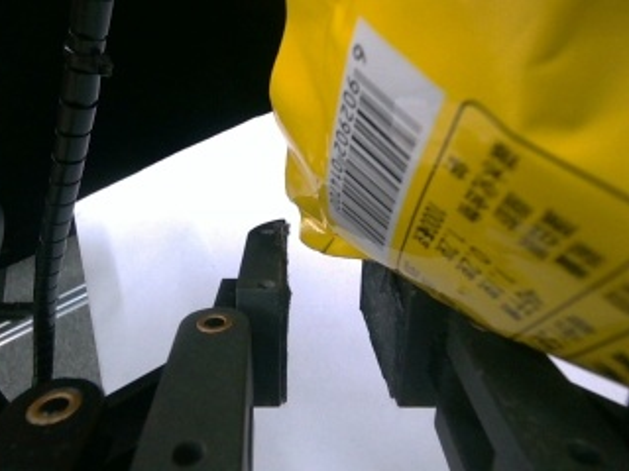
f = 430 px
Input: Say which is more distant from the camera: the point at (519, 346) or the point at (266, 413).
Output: point at (266, 413)
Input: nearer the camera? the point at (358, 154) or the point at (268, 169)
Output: point at (358, 154)
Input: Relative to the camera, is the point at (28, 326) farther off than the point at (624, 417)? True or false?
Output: True.
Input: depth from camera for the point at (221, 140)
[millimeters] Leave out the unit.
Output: 380
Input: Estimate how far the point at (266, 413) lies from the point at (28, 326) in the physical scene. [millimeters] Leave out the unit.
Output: 1162
